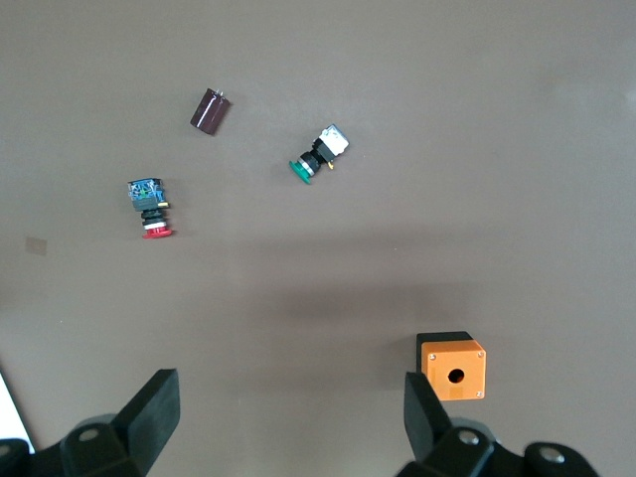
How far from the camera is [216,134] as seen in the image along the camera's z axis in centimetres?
51.4

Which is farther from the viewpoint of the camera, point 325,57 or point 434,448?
point 325,57

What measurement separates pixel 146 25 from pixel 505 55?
1.526ft

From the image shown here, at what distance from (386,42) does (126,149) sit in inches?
14.67

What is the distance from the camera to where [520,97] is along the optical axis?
0.50 meters

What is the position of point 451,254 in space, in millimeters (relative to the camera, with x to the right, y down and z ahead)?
(185, 21, 543)

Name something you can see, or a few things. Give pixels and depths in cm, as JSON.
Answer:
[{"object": "dark purple cylinder", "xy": [210, 111], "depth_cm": 48.9}, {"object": "green-capped button", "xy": [316, 157], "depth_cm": 49.6}, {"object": "orange box", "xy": [451, 367], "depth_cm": 51.0}]

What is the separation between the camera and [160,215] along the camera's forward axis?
51.5 centimetres

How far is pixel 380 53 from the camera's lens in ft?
1.62

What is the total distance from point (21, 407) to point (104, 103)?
0.48m

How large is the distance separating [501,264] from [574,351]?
18.0 centimetres

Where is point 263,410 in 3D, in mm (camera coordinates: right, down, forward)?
(-87, 262, 588)

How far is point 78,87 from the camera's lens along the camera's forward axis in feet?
1.65

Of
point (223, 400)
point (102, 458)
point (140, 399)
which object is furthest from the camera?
point (223, 400)

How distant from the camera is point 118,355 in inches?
22.54

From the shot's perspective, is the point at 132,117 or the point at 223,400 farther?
the point at 223,400

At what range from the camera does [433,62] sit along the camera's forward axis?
1.629ft

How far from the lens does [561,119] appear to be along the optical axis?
509mm
